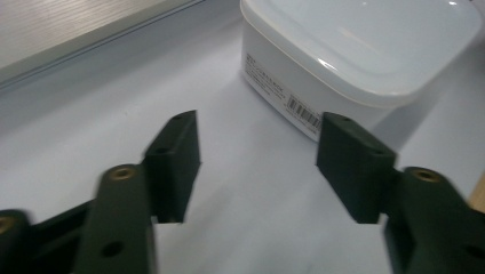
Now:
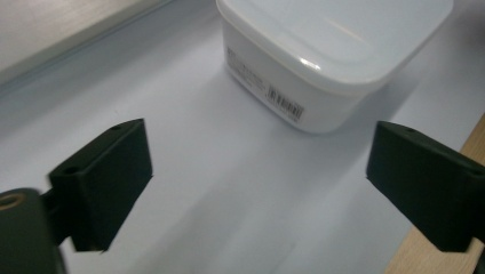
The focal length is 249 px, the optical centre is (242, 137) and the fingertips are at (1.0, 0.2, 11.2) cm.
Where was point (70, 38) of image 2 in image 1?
[84, 36]
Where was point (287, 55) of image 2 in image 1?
[314, 61]
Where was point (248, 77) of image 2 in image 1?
[267, 85]
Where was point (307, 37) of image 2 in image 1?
[333, 44]
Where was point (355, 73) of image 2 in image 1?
[385, 85]
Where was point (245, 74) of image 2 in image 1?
[264, 82]
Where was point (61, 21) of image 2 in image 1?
[75, 19]
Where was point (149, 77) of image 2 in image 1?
[162, 80]
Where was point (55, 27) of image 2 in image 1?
[68, 25]
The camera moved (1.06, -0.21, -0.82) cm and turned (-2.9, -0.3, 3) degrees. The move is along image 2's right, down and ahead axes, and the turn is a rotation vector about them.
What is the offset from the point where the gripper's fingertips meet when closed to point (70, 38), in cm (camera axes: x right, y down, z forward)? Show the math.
Match in image 1: (84, 36)
Lens distortion: small
Without the rotation = (84, 36) rotated by (2.9, 0.3, -3) degrees = (77, 30)
Parallax in y = 30 - 38 = -8 px, too small to triangulate
Depth ≈ 18.6 cm
Right of the camera ≈ -13.0 cm
Down from the camera ≈ -7.5 cm
Offset = (right, down, depth) - fingertips = (-13.0, -7.5, 18.6) - (1.0, 0.2, 11.2) = (-14.0, -7.7, 7.4) cm
Between the fingers? no
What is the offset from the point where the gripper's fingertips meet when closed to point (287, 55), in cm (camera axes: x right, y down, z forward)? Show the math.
Match in image 1: (314, 61)
Lens distortion: small
Without the rotation = (314, 61) rotated by (2.9, 0.3, -3) degrees = (312, 43)
Parallax in x = 312 - 287 = 25 px
Pixels from centre = 312 - 242 = 70 px
Depth = (focal length * move right - pixels from centre * move ahead) / parallax = (249 * 1.06 - 70 * (-0.82)) / 25 = (263.94 - (-57.4)) / 25 = 321.34 / 25 = 12.9 cm
Right of the camera = (x - centre x) * depth / focal length = (287 - 242) * 12.9 / 249 = 2.3 cm
Down from the camera = (y - centre y) * depth / focal length = (55 - 137) * 12.9 / 249 = -4.2 cm
Offset = (right, down, depth) - fingertips = (2.3, -4.2, 12.9) - (1.0, 0.2, 11.2) = (1.3, -4.4, 1.7) cm
Between the fingers? no
